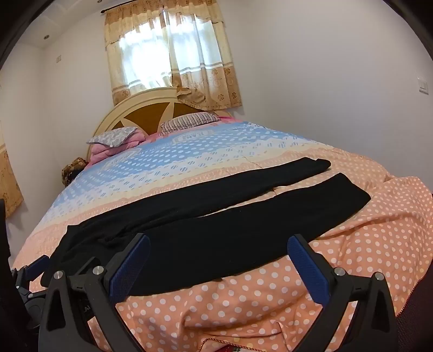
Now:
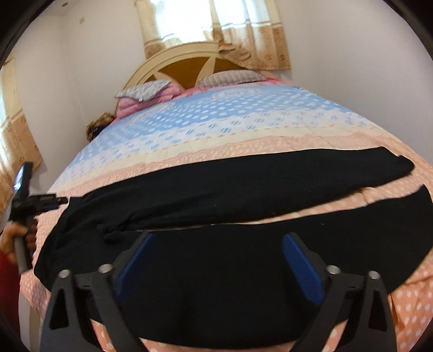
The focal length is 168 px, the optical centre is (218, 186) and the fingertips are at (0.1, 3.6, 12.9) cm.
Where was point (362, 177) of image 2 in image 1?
[276, 181]
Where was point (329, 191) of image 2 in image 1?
[247, 193]
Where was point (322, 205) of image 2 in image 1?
[242, 202]
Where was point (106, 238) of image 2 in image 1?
[108, 244]
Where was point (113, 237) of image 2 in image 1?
[115, 242]
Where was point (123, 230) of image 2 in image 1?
[121, 236]
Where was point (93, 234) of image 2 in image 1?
[95, 245]
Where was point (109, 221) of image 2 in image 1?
[108, 234]
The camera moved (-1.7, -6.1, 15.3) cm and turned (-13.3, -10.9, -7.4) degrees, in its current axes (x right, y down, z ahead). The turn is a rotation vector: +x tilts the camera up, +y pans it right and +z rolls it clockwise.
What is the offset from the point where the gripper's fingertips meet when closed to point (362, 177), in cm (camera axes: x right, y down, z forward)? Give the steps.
Match in image 1: (276, 181)
Lens distortion: too large to triangulate
Estimated depth ≈ 20.6 cm
Right of the camera ≈ 24.5 cm
Down from the camera ≈ -1.5 cm
From the fingertips = (right, down, depth) − fingertips = (24.5, -1.5, 20.6) − (0.1, 3.6, 12.9) = (24.4, -5.1, 7.7) cm
Is that point where the fingertips would close? no
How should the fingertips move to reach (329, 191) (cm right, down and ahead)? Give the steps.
Match in image 1: (247, 193)
Lens distortion: too large to triangulate
Estimated depth ≈ 20.5 cm
Right of the camera ≈ 16.2 cm
Down from the camera ≈ 0.7 cm
From the fingertips = (right, down, depth) − fingertips = (16.2, 0.7, 20.5) − (0.1, 3.6, 12.9) = (16.1, -2.9, 7.6) cm
Is that point where the fingertips would close? no
